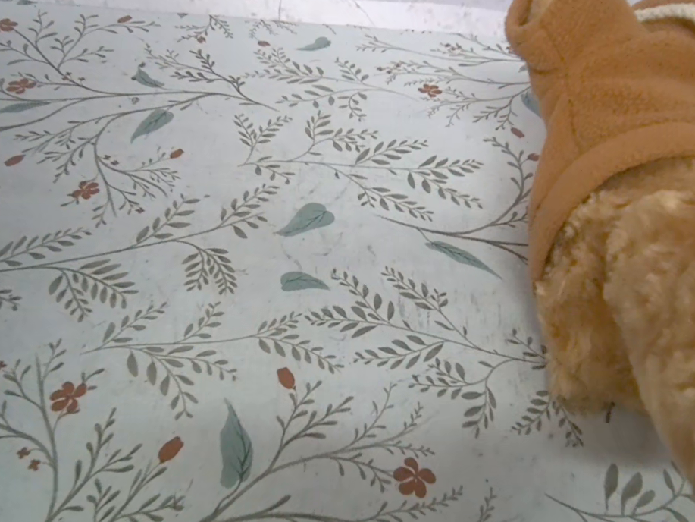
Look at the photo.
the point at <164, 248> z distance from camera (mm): 252
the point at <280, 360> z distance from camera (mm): 217
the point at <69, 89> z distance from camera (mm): 330
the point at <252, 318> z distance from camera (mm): 230
